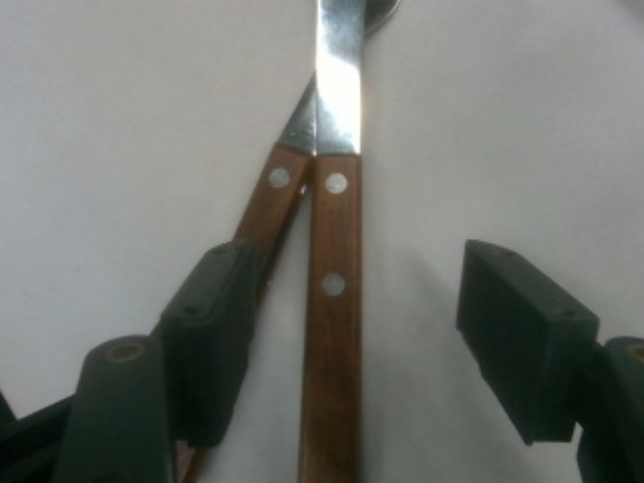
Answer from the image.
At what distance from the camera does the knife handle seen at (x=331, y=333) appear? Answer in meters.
It's about 0.113 meters away.
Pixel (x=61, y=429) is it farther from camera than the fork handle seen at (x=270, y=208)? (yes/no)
No
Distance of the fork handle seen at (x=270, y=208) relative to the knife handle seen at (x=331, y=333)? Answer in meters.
Straight line: 0.039 meters.
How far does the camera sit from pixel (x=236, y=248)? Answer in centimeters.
That's 9.2 centimeters.
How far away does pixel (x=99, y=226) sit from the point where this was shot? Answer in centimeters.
It's roughly 13.7 centimeters from the lens.
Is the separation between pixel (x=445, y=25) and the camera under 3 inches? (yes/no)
No
